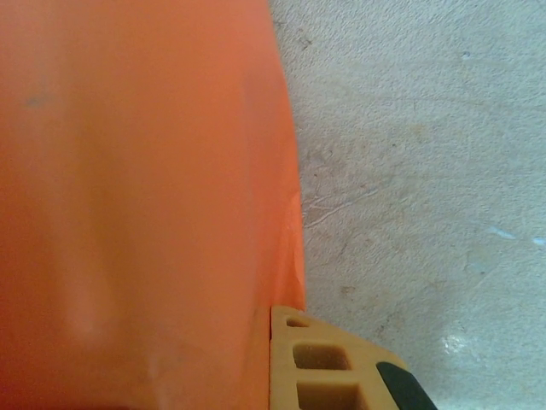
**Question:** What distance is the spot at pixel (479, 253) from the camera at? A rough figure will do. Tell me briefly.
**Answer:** Looking through the camera, the spot at pixel (479, 253) is about 8 cm away.

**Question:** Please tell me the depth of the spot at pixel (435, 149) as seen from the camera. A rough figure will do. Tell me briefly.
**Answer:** In camera coordinates, the spot at pixel (435, 149) has a depth of 8 cm.

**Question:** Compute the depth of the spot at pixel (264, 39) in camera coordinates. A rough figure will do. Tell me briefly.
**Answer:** From where the picture was taken, the spot at pixel (264, 39) is about 9 cm away.

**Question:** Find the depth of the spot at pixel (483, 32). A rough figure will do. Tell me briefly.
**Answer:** The spot at pixel (483, 32) lies at roughly 8 cm from the camera.

